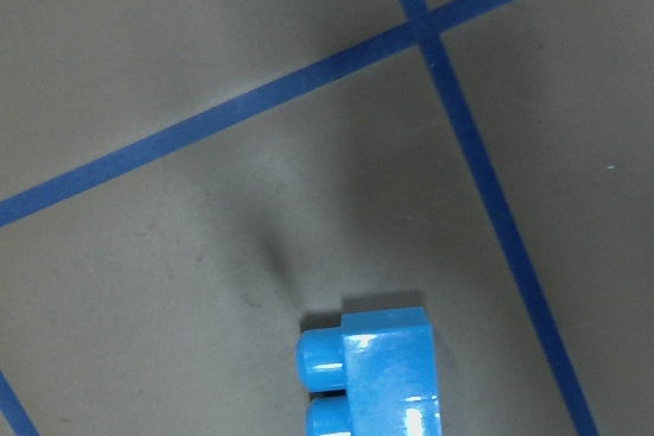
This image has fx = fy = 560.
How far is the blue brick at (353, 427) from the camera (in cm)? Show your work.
Physical size ≈ 5.9 cm
Edges: (307, 432), (439, 419)
Apparent size = √((439 - 307)² + (432 - 419)²) = 133 px
Distance from the camera = focal length × physical size / apparent size = 560 × 5.9 / 133 = 24.8 cm
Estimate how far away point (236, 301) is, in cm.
24.5
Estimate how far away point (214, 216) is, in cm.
23.7
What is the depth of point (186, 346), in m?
0.248
